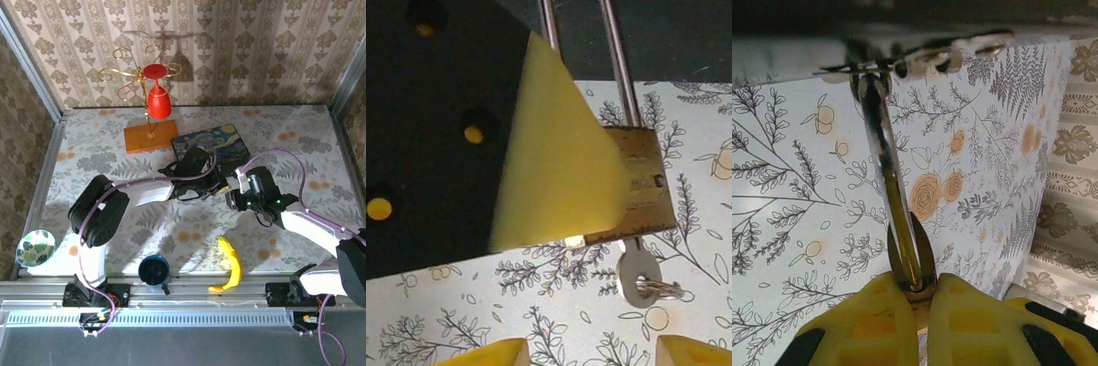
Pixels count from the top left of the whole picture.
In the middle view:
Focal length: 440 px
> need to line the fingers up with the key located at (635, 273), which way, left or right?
right
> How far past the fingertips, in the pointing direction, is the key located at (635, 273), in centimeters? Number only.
1.5
